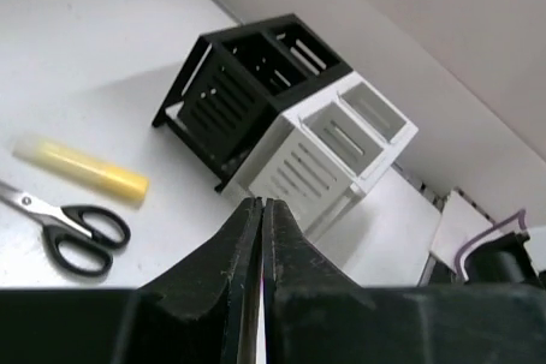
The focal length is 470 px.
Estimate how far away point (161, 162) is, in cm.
49.0
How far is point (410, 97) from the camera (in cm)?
78.0
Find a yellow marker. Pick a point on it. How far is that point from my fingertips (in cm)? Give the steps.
Where the fingertips would meet: at (264, 205), depth ~ 14.9 cm
Yellow marker: at (95, 172), depth ~ 42.1 cm
Forward = object depth - fingertip depth = 42.1 - 14.9 = 27.2 cm
Right of the fingertips ~ -16.2 cm
Down from the fingertips ~ 0.0 cm
Straight-line distance = sqrt(forward**2 + right**2 + down**2) = sqrt(27.2**2 + (-16.2)**2 + 0.0**2) = 31.7 cm
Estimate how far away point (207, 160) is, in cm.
51.8
